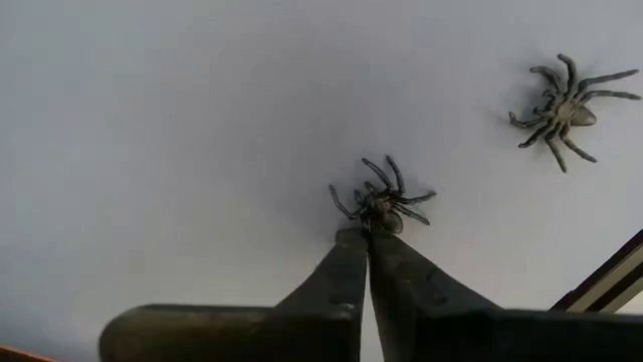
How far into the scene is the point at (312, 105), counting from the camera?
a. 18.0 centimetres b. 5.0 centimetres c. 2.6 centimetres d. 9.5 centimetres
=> d. 9.5 centimetres
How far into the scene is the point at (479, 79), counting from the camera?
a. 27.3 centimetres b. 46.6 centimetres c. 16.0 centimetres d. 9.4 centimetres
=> d. 9.4 centimetres
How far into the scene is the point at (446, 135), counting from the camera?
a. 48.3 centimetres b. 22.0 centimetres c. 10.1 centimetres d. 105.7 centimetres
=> c. 10.1 centimetres
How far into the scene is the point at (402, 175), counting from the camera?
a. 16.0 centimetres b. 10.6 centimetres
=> b. 10.6 centimetres
